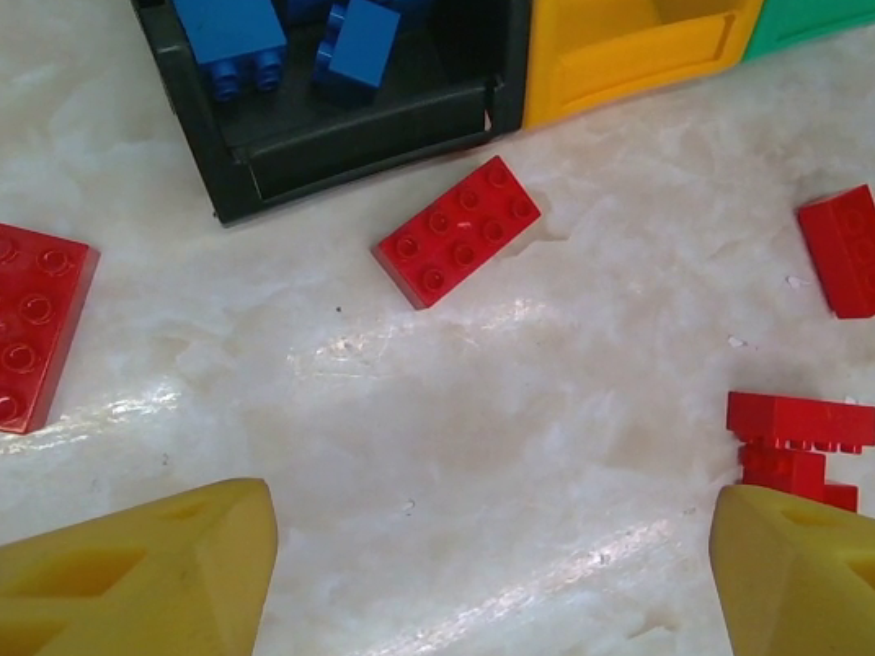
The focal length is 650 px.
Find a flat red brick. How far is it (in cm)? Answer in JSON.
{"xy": [457, 230], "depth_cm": 25.6}
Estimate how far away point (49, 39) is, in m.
0.23
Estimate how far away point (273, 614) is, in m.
0.24
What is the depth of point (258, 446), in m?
0.24
